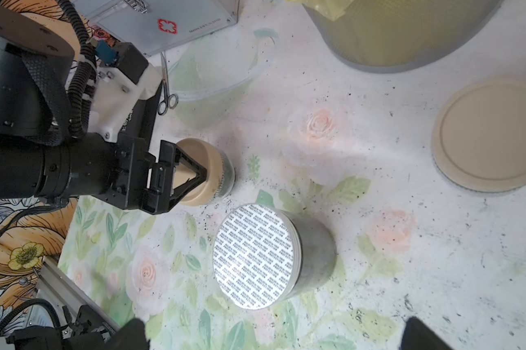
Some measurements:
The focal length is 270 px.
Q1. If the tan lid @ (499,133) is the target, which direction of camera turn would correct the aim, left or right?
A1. right

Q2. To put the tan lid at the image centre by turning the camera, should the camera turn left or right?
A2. right

